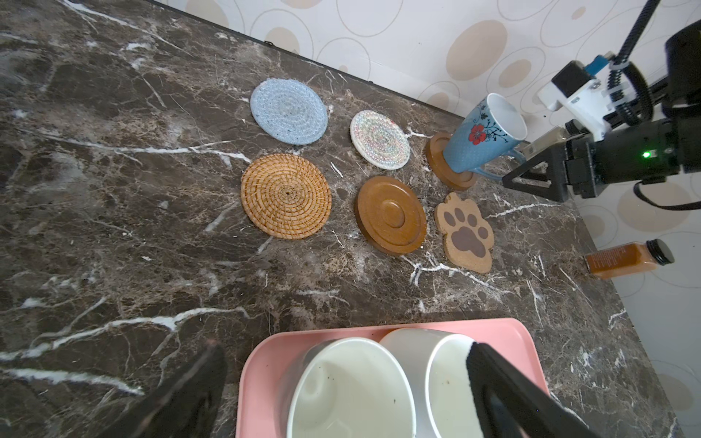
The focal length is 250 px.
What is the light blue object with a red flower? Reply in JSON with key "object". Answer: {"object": "mug"}
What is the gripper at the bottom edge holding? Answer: Nothing, its fingers are open
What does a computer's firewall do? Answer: A firewall filters network traffic to block unwanted connections.
If I'm looking through this camera, how far away is the light blue mug at pixel column 481, row 136 (m)? Answer: 0.361
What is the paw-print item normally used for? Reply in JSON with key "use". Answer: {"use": "resting a cup or mug on"}
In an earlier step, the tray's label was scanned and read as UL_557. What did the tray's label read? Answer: The tray's label read UL_557.
From the camera's point of view, is the surface at column 421, row 238 or the wooden disc at pixel column 436, row 152 farther away? Answer: wooden disc at pixel column 436, row 152
How far does the surface at column 96, row 154 lie from the point of view of this shot (m)? Answer: 0.231
